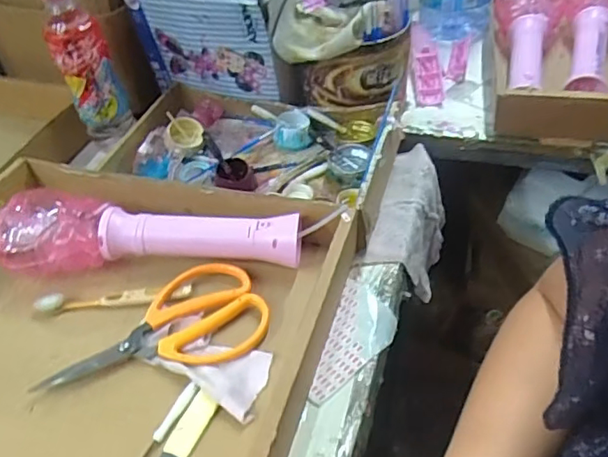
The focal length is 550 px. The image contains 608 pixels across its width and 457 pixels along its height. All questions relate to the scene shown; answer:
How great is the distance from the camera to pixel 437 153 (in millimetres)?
673

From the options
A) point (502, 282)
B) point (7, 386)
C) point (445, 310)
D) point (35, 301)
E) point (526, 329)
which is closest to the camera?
point (526, 329)

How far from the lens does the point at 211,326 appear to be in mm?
461

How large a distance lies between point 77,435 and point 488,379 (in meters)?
0.295

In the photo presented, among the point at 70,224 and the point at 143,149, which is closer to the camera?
the point at 70,224

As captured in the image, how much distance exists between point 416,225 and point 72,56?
401 millimetres

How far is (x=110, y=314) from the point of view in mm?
486

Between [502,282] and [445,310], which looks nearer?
[502,282]

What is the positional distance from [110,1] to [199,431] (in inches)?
19.76

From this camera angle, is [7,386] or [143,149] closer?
[7,386]

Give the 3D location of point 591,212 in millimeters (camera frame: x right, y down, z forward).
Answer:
(117, -7, 229)

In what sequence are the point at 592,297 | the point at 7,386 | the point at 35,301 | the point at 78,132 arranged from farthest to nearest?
the point at 78,132
the point at 35,301
the point at 7,386
the point at 592,297

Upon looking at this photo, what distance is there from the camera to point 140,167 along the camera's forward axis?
618 mm

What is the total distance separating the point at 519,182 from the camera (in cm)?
84.0

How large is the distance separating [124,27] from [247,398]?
1.574ft

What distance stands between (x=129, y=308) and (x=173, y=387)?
100 millimetres

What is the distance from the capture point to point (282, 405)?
36.4 centimetres

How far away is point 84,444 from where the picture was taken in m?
0.403

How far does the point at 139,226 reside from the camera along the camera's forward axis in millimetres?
507

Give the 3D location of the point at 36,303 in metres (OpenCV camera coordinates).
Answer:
(-0.242, 0.068, 0.495)

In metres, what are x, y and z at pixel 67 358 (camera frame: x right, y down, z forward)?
(-0.198, 0.108, 0.460)

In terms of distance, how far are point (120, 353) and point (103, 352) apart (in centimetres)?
1.4

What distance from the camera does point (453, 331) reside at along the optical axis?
1.027 m
